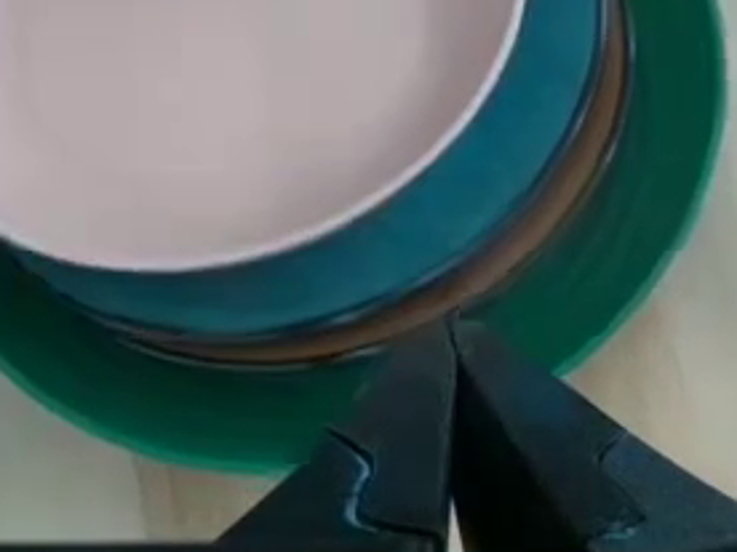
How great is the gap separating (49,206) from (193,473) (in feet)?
0.29

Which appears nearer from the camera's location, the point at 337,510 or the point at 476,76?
the point at 337,510

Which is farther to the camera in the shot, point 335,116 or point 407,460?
point 335,116

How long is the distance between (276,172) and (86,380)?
0.257 feet

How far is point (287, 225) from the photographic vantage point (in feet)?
0.79

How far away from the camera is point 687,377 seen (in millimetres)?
250

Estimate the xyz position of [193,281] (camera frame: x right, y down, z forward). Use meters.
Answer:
(-0.046, 0.001, 0.233)

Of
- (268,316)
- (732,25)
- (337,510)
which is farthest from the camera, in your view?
(732,25)

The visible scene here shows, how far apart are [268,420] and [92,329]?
0.06m

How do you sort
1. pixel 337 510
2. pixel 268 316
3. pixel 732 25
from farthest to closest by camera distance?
pixel 732 25 → pixel 268 316 → pixel 337 510

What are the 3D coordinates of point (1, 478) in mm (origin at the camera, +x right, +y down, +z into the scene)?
(-111, 61, 271)

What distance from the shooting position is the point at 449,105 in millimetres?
243

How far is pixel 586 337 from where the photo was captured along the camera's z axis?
0.22m

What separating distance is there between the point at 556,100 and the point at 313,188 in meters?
0.07

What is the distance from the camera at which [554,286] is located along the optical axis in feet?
0.76

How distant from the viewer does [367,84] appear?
0.863 feet

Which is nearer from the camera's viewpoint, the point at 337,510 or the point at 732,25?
the point at 337,510

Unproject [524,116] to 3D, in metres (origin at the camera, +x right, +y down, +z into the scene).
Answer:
(0.043, -0.045, 0.238)

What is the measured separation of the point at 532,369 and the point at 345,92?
187 mm

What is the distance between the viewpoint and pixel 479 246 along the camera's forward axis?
0.23 meters

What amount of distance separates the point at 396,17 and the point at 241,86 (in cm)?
5.3

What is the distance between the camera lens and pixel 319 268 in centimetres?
22.9

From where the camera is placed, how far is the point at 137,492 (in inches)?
10.36
